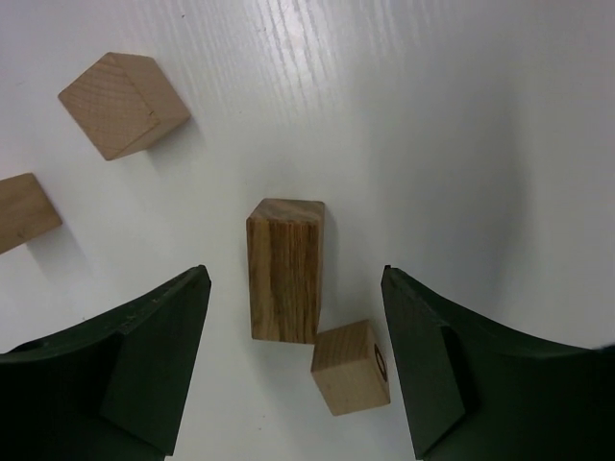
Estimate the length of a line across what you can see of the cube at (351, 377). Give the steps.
Real span: about 4.0 cm
Opposite edges: (336, 327), (361, 409)
Span in the image = sqrt((361 - 336)^2 + (409 - 327)^2) = 86 px
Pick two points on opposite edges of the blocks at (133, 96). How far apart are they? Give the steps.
Real span: about 4.0 cm
Opposite edges: (85, 133), (164, 74)
Span in the image = sqrt((164 - 85)^2 + (133 - 74)^2) = 99 px
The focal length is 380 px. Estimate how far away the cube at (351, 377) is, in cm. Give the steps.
Distance from the camera = focal length * real span / span in the image = 380 * 4.0 / 86 = 17.7 cm
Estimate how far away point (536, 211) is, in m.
0.162
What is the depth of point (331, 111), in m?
0.158
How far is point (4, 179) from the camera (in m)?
0.174
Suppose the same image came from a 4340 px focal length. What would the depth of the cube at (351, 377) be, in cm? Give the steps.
Distance from the camera = focal length * real span / span in the image = 4340 * 4.0 / 86 = 201.9 cm
